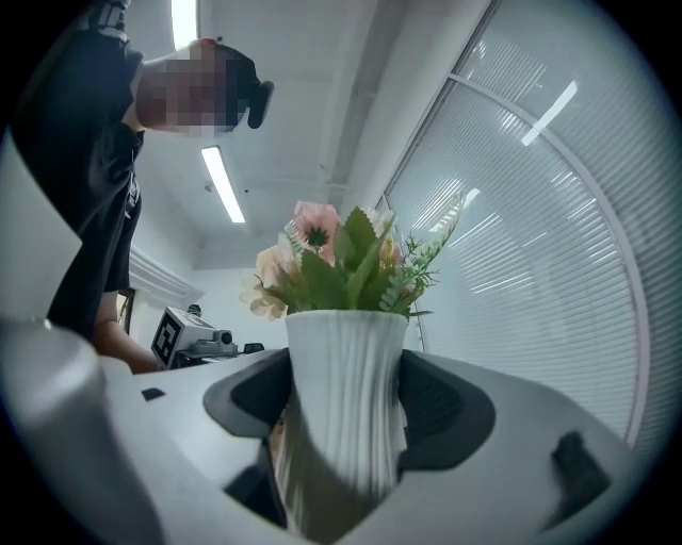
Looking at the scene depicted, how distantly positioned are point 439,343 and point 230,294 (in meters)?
3.487

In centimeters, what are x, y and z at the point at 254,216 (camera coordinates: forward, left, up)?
(302.5, 183.9, 114.4)

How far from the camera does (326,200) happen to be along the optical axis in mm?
2905

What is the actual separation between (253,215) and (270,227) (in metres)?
0.506

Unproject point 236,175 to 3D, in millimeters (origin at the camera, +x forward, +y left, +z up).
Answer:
(2075, 1698, 1542)

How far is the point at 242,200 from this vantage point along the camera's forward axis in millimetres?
2568

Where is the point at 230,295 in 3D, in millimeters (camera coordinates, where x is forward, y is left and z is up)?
(2853, 2248, -487)

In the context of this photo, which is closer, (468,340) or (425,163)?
(468,340)

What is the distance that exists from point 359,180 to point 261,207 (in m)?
1.952

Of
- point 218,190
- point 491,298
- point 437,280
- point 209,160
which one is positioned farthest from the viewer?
point 218,190

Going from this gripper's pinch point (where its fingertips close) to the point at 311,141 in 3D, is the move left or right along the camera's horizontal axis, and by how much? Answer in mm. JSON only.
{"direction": "left", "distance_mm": 420}

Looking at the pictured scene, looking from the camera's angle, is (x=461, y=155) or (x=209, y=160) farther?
(x=209, y=160)

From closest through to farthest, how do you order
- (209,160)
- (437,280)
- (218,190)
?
(437,280), (209,160), (218,190)

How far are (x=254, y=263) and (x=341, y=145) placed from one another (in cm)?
278.5

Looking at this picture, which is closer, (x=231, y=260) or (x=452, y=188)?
(x=452, y=188)

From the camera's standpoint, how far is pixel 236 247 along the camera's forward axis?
10.653 feet

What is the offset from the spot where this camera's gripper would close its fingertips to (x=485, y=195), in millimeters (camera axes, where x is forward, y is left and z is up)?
(461, -681, 411)

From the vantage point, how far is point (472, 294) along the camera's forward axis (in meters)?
0.677

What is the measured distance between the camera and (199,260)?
2.981 meters

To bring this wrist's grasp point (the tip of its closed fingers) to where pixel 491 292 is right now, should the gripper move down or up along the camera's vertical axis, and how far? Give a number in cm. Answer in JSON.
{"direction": "down", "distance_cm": 4.2}

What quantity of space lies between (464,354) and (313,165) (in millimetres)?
2857

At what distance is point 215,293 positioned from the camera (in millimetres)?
2803

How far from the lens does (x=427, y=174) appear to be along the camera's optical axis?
3.050 ft

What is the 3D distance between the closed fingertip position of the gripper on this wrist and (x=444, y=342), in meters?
1.030

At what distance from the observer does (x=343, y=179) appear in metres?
2.635

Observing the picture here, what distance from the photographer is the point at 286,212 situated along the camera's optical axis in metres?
3.119

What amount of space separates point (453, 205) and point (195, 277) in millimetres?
4388
